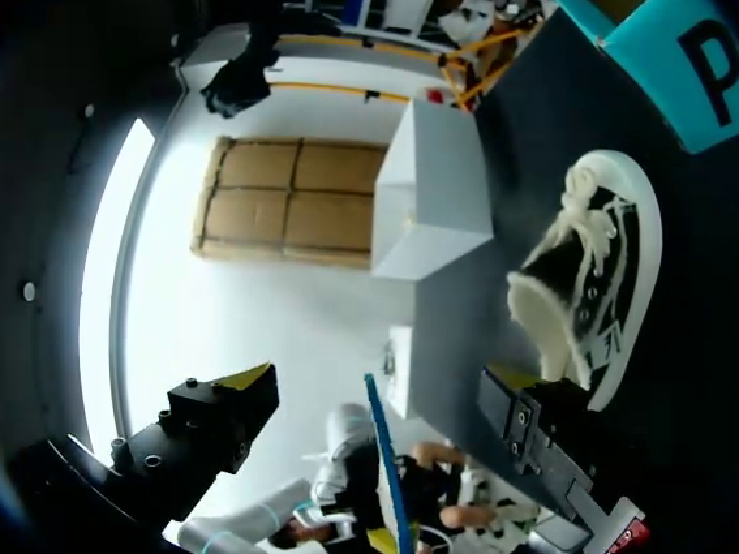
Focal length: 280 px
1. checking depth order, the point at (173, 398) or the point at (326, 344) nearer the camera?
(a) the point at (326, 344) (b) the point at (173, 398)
(b)
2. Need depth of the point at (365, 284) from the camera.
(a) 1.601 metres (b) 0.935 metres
(a)
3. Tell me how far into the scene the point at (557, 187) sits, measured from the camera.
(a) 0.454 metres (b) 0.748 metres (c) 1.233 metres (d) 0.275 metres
(d)
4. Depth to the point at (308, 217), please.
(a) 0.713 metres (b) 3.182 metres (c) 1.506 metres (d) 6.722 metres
(c)
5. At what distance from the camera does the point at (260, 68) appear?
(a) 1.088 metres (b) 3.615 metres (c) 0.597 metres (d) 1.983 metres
(a)
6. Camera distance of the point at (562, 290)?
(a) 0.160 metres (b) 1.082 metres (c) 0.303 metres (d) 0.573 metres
(a)
